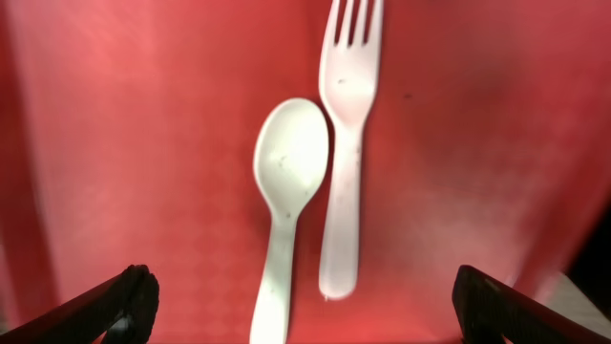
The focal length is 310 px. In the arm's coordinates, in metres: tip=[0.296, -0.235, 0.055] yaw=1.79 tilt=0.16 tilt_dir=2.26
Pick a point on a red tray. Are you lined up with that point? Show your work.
Red tray: at (147, 82)
Going straight down, the gripper lands at: (287, 198)
Offset right in the image ~ -0.056 m
Offset up in the image ~ 0.053 m
Image right, in the arm's axes = (cos(yaw), sin(yaw)) = (cos(1.79), sin(1.79)) = (-0.217, 0.976)
Image up, in the arm's axes = (-sin(yaw), cos(yaw)) = (-0.976, -0.217)
Move = offset right * image right + offset up * image up = -0.056 * (-0.217, 0.976) + 0.053 * (-0.976, -0.217) = (-0.040, -0.066) m
Target = tip + move = (0.296, -0.235) + (-0.040, -0.066) = (0.256, -0.301) m
Length of the move = sqrt((-0.040)**2 + (-0.066)**2) = 0.077 m
Lined up (within 0.02 m)? 0.077 >= 0.02, so no
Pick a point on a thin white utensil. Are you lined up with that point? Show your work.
Thin white utensil: at (348, 60)
Going straight down, the gripper lands at: (287, 198)
Offset right in the image ~ 0.028 m
Offset up in the image ~ 0.062 m
Image right, in the arm's axes = (cos(yaw), sin(yaw)) = (cos(1.79), sin(1.79)) = (-0.217, 0.976)
Image up, in the arm's axes = (-sin(yaw), cos(yaw)) = (-0.976, -0.217)
Move = offset right * image right + offset up * image up = 0.028 * (-0.217, 0.976) + 0.062 * (-0.976, -0.217) = (-0.067, 0.014) m
Target = tip + move = (0.296, -0.235) + (-0.067, 0.014) = (0.229, -0.221) m
Length of the move = sqrt((-0.067)**2 + 0.014**2) = 0.068 m
Lined up (within 0.02 m)? 0.068 >= 0.02, so no
